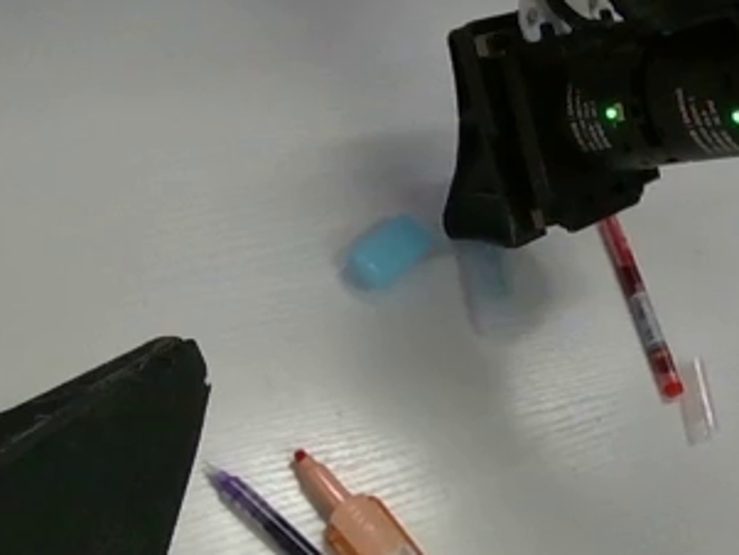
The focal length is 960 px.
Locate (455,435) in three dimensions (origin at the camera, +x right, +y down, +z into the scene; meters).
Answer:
(0.041, 0.073, 0.445)

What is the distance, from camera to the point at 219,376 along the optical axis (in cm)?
43.8

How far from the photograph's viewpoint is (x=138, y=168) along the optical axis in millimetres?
483

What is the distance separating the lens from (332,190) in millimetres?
499

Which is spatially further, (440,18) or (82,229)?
(440,18)

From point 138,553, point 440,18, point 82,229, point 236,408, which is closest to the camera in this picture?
point 138,553

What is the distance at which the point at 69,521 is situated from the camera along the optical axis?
11.5cm

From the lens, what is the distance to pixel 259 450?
1.395ft

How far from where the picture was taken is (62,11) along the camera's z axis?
20.51 inches

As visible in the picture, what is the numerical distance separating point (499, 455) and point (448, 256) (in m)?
0.107

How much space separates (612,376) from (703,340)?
0.063 m

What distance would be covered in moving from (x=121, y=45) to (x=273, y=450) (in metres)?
0.231

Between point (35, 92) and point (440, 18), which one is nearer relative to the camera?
point (35, 92)

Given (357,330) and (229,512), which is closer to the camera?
(229,512)

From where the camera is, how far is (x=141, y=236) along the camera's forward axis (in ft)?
1.526

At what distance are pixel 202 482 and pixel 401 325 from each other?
0.384ft

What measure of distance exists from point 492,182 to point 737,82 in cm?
14.3

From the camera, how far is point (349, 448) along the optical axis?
0.433 m

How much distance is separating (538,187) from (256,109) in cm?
17.8

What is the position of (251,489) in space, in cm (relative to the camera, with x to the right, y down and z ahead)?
(-4.7, 8.7, 41.1)

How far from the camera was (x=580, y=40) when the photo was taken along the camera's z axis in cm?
37.7

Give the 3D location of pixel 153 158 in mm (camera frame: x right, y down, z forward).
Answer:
(-103, -58, 487)

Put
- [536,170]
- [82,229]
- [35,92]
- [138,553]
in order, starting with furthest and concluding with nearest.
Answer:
[35,92]
[82,229]
[536,170]
[138,553]
